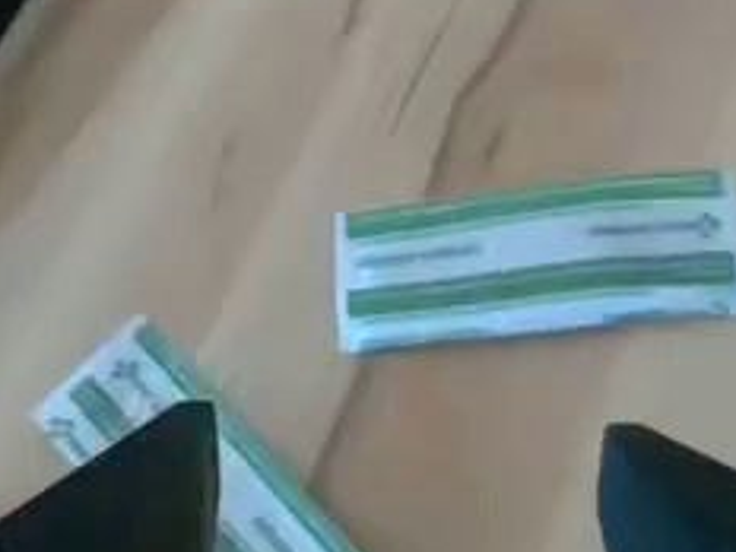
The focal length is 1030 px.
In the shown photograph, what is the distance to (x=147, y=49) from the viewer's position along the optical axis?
270 millimetres

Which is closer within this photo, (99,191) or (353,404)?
(353,404)

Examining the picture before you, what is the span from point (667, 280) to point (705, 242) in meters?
0.012

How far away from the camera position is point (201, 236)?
24.8 centimetres

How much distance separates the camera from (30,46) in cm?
27.7

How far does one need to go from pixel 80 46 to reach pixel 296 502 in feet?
0.454

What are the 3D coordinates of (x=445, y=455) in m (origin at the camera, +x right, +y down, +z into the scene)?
(0.016, 0.038, 0.219)

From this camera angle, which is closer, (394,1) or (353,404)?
(353,404)

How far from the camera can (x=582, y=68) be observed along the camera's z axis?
24.6 cm

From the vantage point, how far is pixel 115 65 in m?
0.270

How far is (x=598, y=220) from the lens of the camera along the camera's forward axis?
230 millimetres

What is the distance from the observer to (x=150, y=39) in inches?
10.67

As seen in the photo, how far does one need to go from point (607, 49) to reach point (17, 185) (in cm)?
15.1

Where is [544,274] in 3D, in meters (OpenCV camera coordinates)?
(0.038, 0.000, 0.227)

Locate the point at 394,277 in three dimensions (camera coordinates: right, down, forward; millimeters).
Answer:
(6, 0, 235)

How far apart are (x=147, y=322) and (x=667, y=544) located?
17.1 centimetres

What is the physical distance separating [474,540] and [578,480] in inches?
0.97

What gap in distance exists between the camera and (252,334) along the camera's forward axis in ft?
0.775

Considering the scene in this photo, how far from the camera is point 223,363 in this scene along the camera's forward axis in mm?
235
